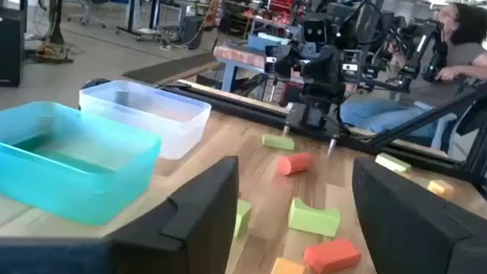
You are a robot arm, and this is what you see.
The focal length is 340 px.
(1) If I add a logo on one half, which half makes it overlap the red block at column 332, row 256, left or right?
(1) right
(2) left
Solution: 1
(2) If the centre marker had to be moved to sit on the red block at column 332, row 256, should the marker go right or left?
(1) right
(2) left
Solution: 1
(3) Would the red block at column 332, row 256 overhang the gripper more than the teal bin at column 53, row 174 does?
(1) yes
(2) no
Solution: 2
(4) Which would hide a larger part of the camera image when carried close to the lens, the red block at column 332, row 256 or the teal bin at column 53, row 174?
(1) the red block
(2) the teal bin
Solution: 2
